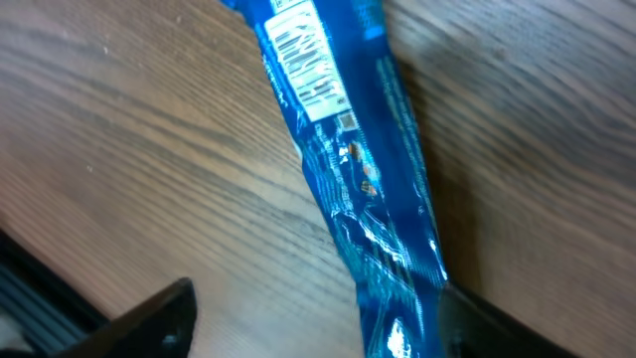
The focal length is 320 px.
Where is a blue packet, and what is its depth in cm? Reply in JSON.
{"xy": [328, 56], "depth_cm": 10.4}
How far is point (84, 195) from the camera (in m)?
0.23
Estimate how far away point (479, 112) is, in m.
0.13
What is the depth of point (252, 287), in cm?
19.8
